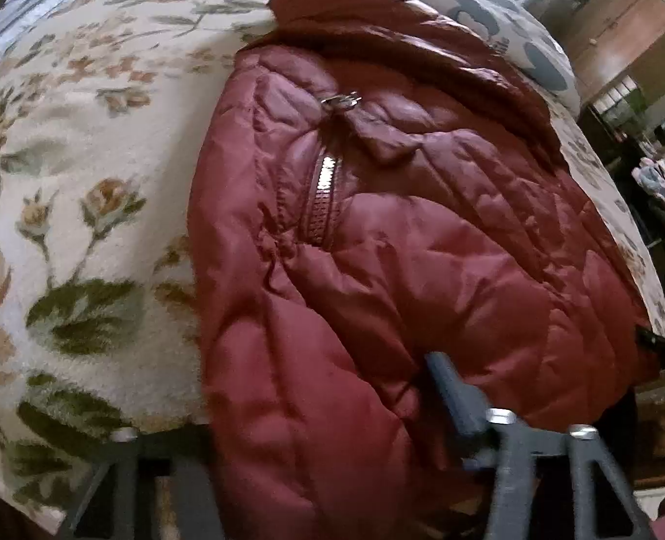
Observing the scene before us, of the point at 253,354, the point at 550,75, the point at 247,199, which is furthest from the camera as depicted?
the point at 550,75

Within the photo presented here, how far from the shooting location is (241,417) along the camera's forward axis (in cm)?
7.3

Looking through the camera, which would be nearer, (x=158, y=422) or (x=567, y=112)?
(x=158, y=422)

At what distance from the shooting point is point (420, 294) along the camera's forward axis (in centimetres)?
11.2

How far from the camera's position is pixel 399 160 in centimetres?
15.6

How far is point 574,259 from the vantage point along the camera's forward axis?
175 millimetres

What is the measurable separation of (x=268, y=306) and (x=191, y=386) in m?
0.048

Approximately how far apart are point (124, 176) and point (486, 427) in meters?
0.197

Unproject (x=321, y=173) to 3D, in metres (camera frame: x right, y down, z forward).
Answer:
(-0.006, -0.045, 0.140)

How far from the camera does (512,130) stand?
0.269 metres

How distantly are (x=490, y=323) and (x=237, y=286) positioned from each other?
10.0cm

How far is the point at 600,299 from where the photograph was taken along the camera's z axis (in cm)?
15.8

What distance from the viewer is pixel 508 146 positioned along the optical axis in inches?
9.32

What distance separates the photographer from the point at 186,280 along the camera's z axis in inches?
4.85

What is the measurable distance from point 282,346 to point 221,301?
24 millimetres

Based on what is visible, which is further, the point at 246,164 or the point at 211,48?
the point at 211,48

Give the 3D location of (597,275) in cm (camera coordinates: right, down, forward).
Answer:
(21.1, 0.3, 17.5)

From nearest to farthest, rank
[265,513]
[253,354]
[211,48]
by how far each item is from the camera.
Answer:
[265,513]
[253,354]
[211,48]

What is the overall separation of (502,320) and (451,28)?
343 mm

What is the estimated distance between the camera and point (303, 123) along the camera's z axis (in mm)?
155

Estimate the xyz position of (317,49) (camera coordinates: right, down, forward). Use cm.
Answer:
(-1.7, -19.4, 21.7)

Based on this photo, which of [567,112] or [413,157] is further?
[567,112]

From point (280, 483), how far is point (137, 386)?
0.069 m
